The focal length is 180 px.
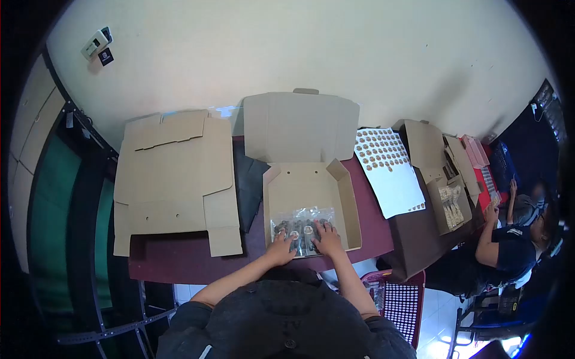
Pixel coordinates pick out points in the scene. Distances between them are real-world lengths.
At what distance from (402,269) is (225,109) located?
1052 millimetres

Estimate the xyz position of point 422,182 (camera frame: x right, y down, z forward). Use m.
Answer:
(0.739, 0.002, 0.836)

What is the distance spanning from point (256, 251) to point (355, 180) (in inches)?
20.37

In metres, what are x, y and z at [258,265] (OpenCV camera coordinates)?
(-0.086, 0.222, 0.451)

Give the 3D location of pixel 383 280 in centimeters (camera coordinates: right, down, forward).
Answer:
(57.9, 61.0, 91.9)

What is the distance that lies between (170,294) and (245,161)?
1.17m

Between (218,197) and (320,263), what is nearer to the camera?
(218,197)

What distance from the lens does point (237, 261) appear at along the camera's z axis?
0.57 meters

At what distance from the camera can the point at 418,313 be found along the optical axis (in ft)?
1.86

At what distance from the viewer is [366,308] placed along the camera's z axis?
370 millimetres

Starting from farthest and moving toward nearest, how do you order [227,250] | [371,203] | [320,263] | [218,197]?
[371,203] → [320,263] → [218,197] → [227,250]

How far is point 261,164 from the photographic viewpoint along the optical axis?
0.77 m

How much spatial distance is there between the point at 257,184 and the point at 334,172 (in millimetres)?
324

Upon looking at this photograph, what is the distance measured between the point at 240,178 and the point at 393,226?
0.69 m

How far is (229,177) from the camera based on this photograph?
1.778 ft

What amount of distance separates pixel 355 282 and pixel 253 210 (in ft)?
1.47

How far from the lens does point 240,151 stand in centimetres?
72.1

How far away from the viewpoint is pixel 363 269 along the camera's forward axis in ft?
4.41

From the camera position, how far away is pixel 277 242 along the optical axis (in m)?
0.55

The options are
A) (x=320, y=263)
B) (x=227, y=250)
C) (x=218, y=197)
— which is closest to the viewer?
(x=227, y=250)

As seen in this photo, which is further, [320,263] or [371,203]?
[371,203]

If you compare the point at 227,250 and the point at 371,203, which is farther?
the point at 371,203

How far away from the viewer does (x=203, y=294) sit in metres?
0.35
